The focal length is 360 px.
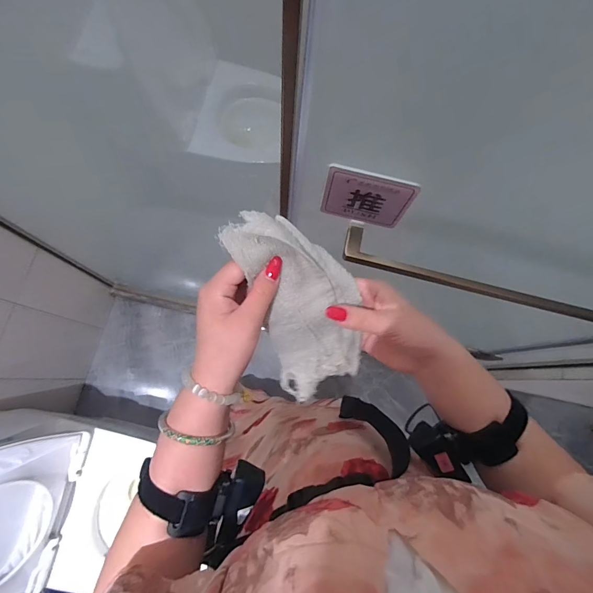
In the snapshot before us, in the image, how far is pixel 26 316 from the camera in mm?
1017

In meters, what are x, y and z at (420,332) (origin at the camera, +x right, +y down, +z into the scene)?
(0.112, 0.032, 0.327)

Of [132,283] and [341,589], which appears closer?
[341,589]

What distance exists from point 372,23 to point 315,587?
93.2 cm

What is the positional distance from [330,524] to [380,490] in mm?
45

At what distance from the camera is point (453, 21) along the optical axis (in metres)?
0.684

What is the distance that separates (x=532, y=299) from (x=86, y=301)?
4.212ft

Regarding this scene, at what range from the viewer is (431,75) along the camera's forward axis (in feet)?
2.491

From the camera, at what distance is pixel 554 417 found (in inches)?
57.15

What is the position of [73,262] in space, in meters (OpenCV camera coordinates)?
(-0.711, -0.108, 1.154)

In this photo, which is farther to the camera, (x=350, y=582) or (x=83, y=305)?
(x=83, y=305)

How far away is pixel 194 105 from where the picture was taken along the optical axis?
3.684ft

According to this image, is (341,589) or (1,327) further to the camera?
(1,327)

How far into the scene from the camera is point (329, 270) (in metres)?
0.338

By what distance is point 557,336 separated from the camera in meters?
0.949

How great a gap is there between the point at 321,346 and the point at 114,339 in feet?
4.101

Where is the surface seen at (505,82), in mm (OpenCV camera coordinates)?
(399, -408, 690)

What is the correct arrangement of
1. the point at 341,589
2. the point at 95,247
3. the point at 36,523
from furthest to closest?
the point at 95,247 → the point at 36,523 → the point at 341,589

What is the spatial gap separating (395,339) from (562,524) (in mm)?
160

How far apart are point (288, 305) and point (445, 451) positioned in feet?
0.695

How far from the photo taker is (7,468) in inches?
29.72

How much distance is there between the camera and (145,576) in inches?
10.13

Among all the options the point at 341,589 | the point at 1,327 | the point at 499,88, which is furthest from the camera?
the point at 1,327
